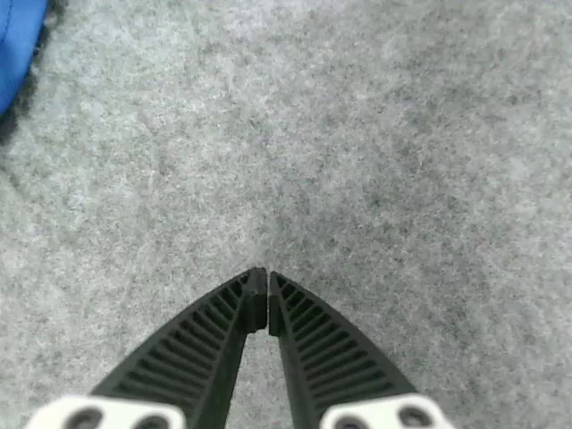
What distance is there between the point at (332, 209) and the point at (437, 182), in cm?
approx. 5.1 cm

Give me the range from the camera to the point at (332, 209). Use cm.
approx. 19.9 cm

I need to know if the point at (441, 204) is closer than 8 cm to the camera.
no

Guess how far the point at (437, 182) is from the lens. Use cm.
approx. 19.4 cm

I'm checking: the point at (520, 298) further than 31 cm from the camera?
no

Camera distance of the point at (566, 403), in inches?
approx. 7.1 in

